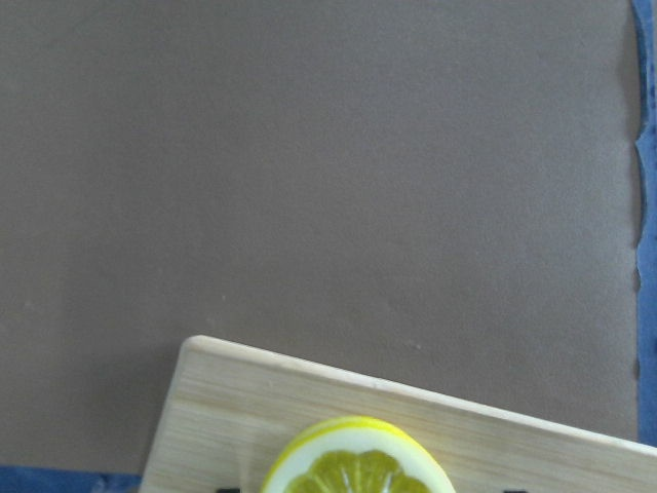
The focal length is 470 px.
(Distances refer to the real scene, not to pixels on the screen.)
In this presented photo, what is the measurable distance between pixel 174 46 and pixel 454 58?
11.4 centimetres

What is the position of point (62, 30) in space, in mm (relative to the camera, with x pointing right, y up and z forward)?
(-108, 87, 190)

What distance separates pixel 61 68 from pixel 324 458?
0.577 feet

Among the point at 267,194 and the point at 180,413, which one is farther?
the point at 267,194

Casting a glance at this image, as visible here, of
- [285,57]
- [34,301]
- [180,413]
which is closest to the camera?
[180,413]

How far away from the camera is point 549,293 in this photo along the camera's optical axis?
18.2cm

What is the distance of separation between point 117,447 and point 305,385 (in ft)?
0.235

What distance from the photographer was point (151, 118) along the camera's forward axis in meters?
0.186

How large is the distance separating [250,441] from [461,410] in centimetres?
6.9

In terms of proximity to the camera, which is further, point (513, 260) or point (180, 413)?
point (513, 260)

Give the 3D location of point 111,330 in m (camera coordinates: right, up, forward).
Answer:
(-0.079, -0.031, 0.172)

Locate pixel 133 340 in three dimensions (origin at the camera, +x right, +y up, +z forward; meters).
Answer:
(-0.071, -0.035, 0.172)

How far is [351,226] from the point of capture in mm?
182

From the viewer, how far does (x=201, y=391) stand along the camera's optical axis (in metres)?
0.150

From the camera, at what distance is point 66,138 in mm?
183

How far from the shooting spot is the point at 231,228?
180mm

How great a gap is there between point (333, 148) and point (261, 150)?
0.093ft

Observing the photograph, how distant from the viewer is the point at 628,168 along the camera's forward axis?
7.54 inches

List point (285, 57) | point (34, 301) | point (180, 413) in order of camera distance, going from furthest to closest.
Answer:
point (285, 57) → point (34, 301) → point (180, 413)

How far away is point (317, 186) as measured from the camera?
185 millimetres

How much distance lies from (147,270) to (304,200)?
0.210ft

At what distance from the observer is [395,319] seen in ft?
0.581

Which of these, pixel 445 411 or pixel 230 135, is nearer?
pixel 445 411
